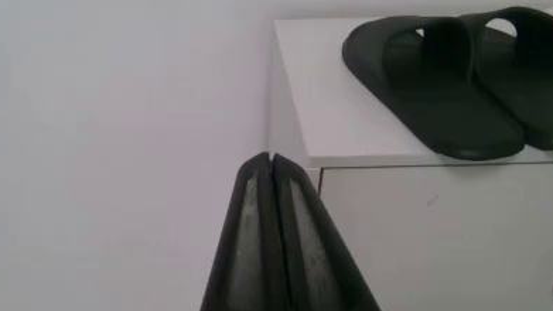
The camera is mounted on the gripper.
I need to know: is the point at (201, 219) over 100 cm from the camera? No
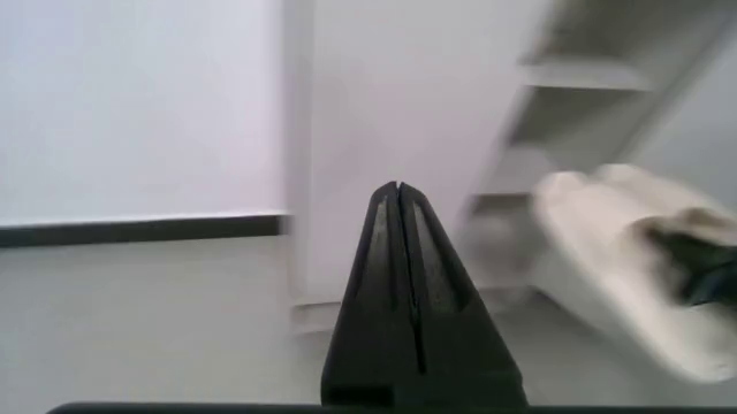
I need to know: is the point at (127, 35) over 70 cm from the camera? No
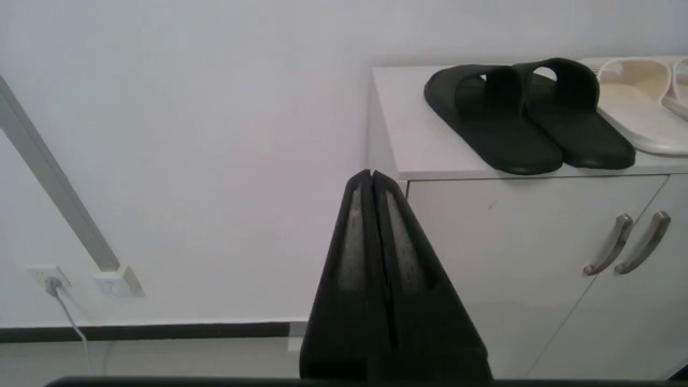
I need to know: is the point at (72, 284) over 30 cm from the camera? Yes
